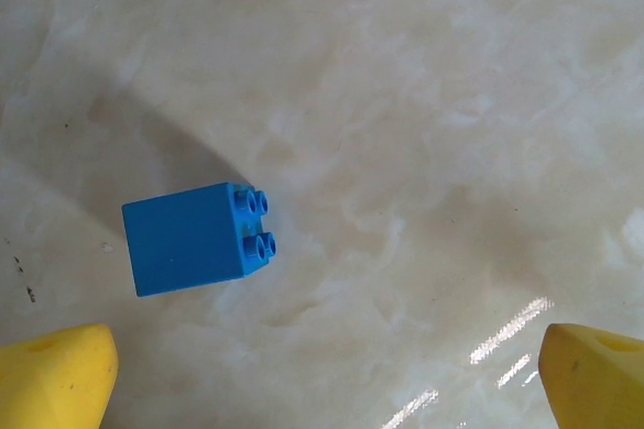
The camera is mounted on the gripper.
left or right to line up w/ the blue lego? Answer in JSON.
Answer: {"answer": "left"}
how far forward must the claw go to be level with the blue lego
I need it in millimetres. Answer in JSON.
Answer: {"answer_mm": 51}
